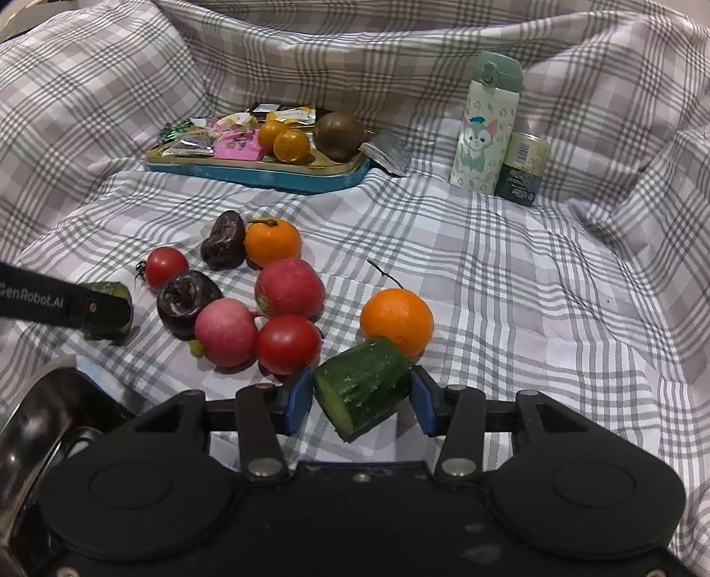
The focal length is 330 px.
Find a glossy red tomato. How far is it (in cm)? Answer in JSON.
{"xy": [289, 341], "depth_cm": 16.3}
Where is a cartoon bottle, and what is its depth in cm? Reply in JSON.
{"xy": [496, 84], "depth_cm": 30.0}
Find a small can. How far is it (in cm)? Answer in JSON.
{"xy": [526, 155], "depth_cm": 35.2}
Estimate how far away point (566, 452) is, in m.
0.054
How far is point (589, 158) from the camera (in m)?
0.337
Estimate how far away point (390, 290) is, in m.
0.183
